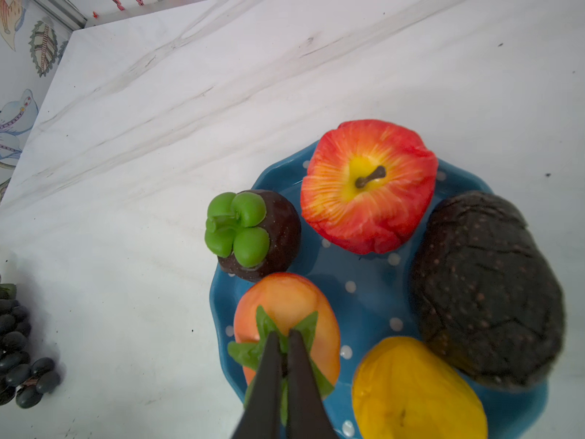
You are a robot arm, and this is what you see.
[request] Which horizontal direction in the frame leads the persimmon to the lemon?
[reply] right
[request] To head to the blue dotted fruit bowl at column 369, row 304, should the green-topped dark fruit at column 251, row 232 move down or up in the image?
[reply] down
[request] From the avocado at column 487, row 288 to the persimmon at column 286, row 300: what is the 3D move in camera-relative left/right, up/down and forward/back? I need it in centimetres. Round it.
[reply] left by 8, down by 1, forward by 1
